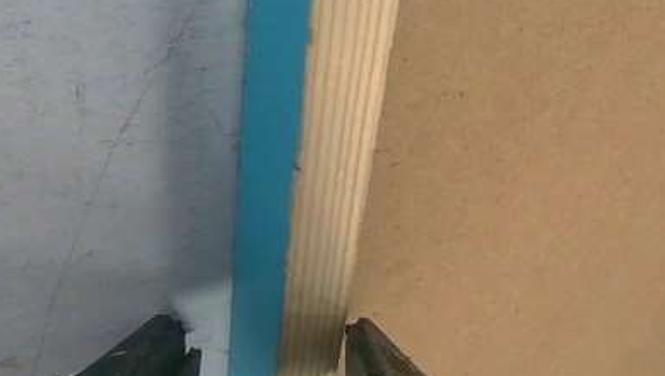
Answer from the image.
which is nearer, pixel (48,164) or pixel (243,293)
Answer in a sentence. -> Between pixel (48,164) and pixel (243,293), the lens is nearest to pixel (48,164).
which is nearer, pixel (407,214) or pixel (166,361)
Answer in a sentence. -> Between pixel (407,214) and pixel (166,361), the lens is nearest to pixel (166,361).
which is nearer, pixel (474,207) or pixel (176,12)
Answer in a sentence. -> Between pixel (474,207) and pixel (176,12), the lens is nearest to pixel (176,12).
What's the z-distance of pixel (231,89) from the camera? Answer in a sentence. -> The range from the camera to pixel (231,89) is 5.0 in.
Find the real distance, not the image one, between pixel (176,12) and pixel (48,164). Answer in a sentence. -> Between pixel (176,12) and pixel (48,164), the distance is 1.2 in.
Taking depth into account, what's the distance between pixel (166,361) and pixel (474,207)? Answer in a sentence. -> The actual distance between pixel (166,361) and pixel (474,207) is close to 2.9 in.
